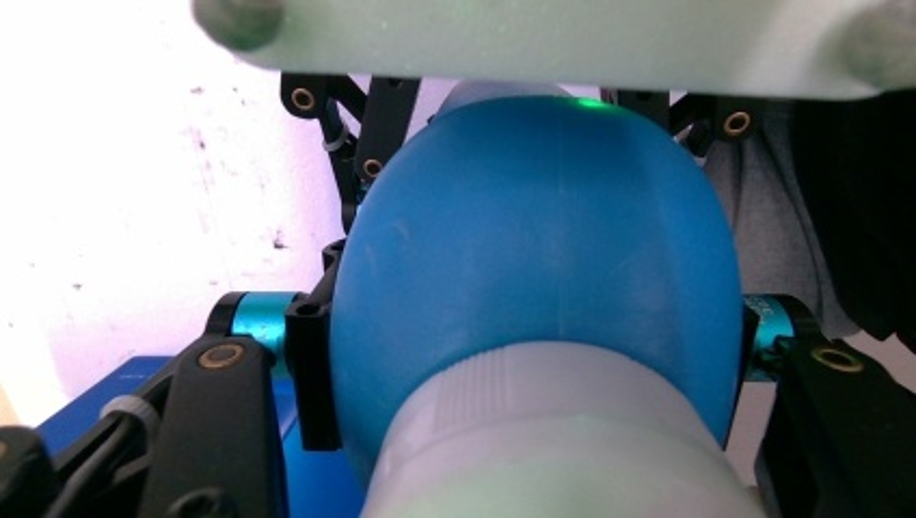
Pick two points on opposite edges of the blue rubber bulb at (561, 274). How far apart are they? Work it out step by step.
Physical size ≈ 7.0 cm
Edge pixels: (336, 302), (733, 254)
Size in pixels = √((733 − 336)² + (302 − 254)²) = 400 px
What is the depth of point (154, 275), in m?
0.318
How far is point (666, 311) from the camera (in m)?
0.074
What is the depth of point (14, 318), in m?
0.339
